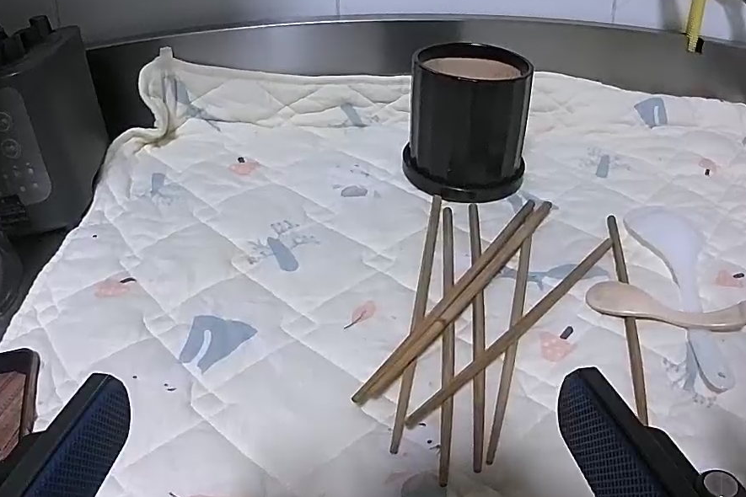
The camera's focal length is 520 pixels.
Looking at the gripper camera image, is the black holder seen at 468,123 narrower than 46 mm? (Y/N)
N
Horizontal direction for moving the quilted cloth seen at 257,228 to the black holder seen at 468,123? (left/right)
right
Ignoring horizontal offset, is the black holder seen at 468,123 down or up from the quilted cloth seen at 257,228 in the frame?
up
